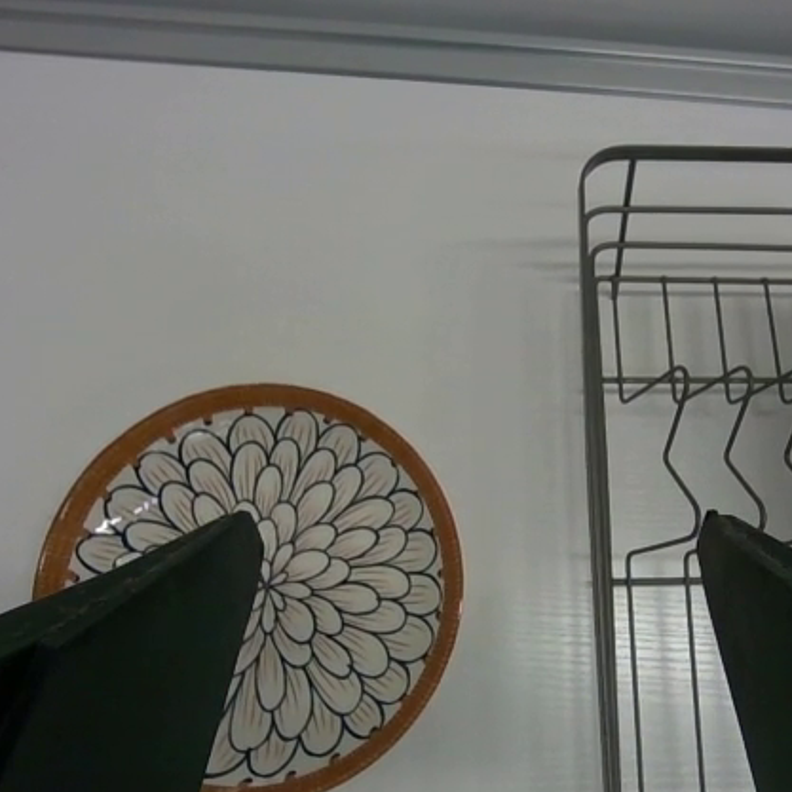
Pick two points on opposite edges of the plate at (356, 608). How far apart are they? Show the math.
Actual size ~ 20.6 cm
Opposite edges: (144, 419), (395, 742)
Size in pixels = sqrt((395 - 144)**2 + (742 - 419)**2) = 409 px
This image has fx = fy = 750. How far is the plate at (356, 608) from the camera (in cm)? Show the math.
Distance = focal length * actual size / size in pixels = 750 * 20.6 / 409 = 37.8 cm
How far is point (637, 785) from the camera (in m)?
0.371
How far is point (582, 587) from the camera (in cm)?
39.8
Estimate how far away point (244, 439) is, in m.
0.395
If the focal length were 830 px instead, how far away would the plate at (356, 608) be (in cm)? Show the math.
Distance = focal length * actual size / size in pixels = 830 * 20.6 / 409 = 41.8 cm
